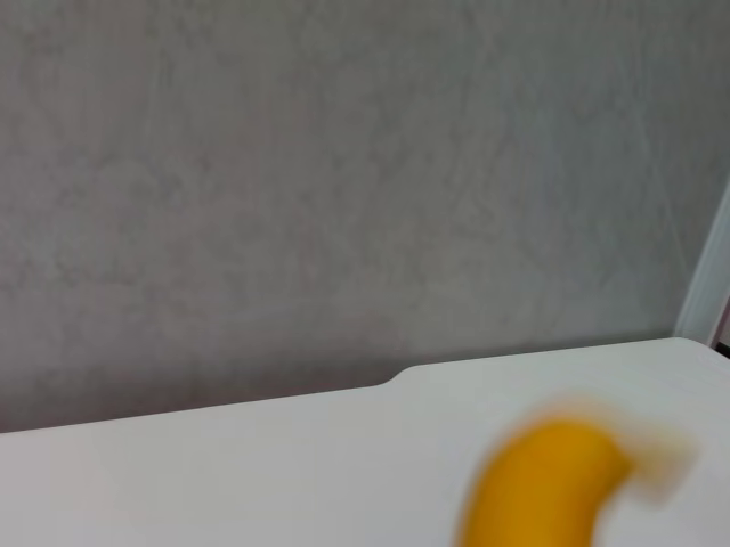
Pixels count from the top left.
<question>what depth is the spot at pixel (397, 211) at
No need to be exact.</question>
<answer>Its depth is about 0.59 m.</answer>
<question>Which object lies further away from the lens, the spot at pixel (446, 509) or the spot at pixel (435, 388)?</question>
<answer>It would be the spot at pixel (435, 388).</answer>
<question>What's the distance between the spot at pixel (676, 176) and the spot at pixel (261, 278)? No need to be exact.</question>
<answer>0.45 m or so.</answer>
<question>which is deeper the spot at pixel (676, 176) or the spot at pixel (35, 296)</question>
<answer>I'd go with the spot at pixel (676, 176).</answer>
